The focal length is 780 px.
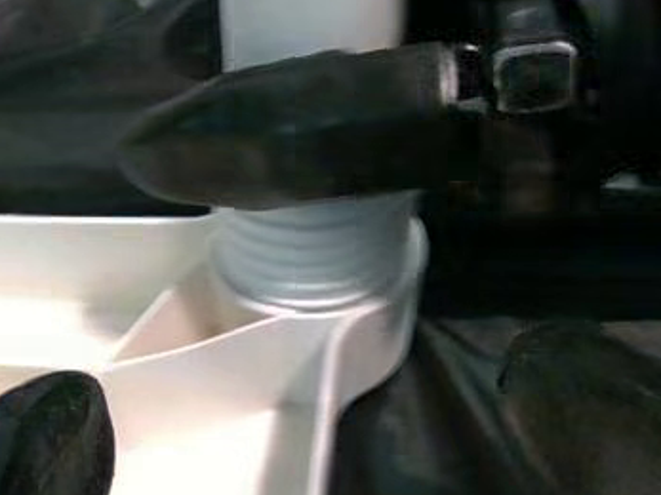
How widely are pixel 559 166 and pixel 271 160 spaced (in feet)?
0.174

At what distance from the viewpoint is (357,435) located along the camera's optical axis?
160 mm

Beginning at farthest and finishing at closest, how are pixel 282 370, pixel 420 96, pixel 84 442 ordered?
pixel 282 370 → pixel 420 96 → pixel 84 442

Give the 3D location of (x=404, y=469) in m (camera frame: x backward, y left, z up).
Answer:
(-0.154, -0.014, -0.044)

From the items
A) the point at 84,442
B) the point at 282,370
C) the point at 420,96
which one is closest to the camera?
the point at 84,442

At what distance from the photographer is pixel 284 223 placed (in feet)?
0.511

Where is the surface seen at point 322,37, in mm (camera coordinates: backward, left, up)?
(-144, 2, 38)

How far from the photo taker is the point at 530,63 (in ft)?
0.437

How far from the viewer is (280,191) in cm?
13.1

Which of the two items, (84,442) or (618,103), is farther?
(618,103)

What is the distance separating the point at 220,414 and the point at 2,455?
84 mm

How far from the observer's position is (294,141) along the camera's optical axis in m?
0.126

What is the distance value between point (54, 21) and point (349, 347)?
20.0 cm

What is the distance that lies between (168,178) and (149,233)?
3.5cm

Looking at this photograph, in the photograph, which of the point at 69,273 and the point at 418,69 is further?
the point at 69,273

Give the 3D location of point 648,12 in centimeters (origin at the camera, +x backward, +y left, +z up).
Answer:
(-13.4, -5.1, 3.8)

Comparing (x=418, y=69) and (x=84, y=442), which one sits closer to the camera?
(x=84, y=442)

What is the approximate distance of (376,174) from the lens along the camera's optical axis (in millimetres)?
132

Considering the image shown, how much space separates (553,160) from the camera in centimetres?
14.3

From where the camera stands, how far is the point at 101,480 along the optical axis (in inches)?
3.67

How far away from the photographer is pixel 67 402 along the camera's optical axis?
0.083 meters

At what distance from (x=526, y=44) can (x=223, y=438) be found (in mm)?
90

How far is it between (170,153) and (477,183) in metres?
0.056
